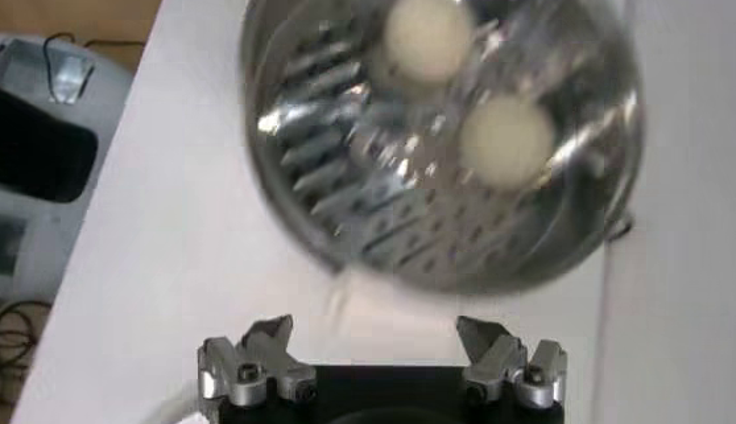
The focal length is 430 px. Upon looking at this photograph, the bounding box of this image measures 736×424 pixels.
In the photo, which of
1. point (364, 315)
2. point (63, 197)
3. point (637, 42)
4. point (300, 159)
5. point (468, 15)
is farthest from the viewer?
point (63, 197)

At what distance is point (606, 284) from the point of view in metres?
0.537

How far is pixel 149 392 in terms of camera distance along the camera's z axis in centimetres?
41.1

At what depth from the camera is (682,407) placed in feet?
1.704

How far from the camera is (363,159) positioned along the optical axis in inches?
14.03

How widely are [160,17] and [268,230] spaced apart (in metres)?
0.279

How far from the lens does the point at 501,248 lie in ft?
1.122

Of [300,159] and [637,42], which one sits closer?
[300,159]

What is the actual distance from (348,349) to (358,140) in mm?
228

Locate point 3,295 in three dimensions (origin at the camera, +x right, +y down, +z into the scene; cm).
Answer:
(-73.7, 16.8, 84.0)

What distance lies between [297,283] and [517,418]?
1.125ft

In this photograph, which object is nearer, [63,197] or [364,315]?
[364,315]

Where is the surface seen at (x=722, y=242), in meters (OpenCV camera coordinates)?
(0.470, 0.041, 0.581)

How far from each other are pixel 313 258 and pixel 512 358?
1.054ft

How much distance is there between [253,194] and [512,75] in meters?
0.285

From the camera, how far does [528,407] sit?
148mm

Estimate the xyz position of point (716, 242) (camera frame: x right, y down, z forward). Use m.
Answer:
(0.461, 0.040, 0.579)

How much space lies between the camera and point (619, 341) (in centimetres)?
52.1

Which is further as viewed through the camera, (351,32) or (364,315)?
(364,315)

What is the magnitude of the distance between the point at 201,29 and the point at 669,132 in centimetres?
62.0

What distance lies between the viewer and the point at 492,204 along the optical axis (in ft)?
1.194

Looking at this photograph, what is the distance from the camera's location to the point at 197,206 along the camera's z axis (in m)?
0.457

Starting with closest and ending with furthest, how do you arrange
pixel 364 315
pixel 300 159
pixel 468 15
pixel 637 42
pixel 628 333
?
pixel 300 159 < pixel 468 15 < pixel 364 315 < pixel 628 333 < pixel 637 42
